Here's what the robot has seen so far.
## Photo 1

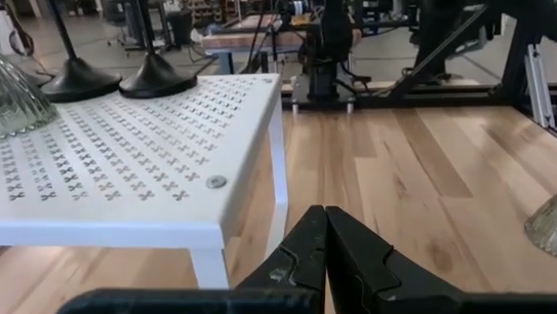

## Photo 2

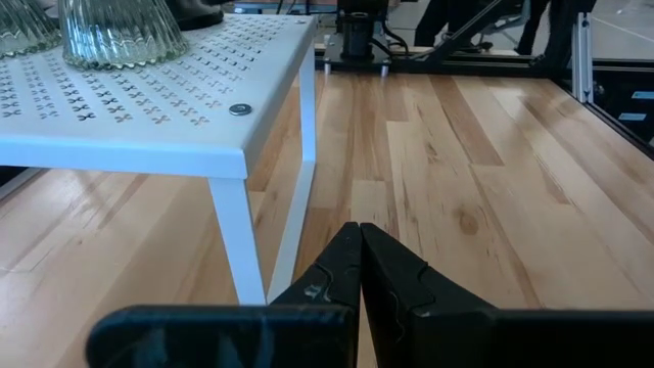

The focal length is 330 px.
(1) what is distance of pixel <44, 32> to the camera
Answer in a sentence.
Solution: The camera depth at pixel <44, 32> is 21.1 centimeters.
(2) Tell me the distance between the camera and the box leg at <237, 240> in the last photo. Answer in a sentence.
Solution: The box leg at <237, 240> in the last photo lies at roughly 14.7 centimeters from the camera.
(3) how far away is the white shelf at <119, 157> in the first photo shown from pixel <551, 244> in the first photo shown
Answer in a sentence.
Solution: The distance of pixel <551, 244> in the first photo shown from the white shelf at <119, 157> in the first photo shown is about 36.6 centimeters.
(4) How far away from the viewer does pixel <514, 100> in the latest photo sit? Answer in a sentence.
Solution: The camera depth at pixel <514, 100> in the latest photo is 52.6 centimeters.
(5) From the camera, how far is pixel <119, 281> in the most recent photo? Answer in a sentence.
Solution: The camera's distance to pixel <119, 281> in the most recent photo comes out to 25.1 centimeters.
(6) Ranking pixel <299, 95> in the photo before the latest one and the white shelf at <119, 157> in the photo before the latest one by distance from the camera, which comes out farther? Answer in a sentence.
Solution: Between pixel <299, 95> in the photo before the latest one and the white shelf at <119, 157> in the photo before the latest one, the one lying at greater depth is pixel <299, 95> in the photo before the latest one.
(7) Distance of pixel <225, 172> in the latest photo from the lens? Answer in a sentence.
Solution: The distance from the camera to pixel <225, 172> in the latest photo is 12.1 centimeters.
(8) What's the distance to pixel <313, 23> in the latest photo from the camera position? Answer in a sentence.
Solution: In camera coordinates, pixel <313, 23> in the latest photo has a depth of 28.0 centimeters.
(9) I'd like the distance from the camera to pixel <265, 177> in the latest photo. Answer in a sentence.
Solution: The z-distance from the camera to pixel <265, 177> in the latest photo is 35.9 centimeters.
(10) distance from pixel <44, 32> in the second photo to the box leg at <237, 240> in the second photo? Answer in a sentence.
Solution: The segment joining pixel <44, 32> in the second photo and the box leg at <237, 240> in the second photo has a length of 19.9 centimeters.
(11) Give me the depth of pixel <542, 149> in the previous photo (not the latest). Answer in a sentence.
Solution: The camera depth at pixel <542, 149> in the previous photo (not the latest) is 46.0 centimeters.
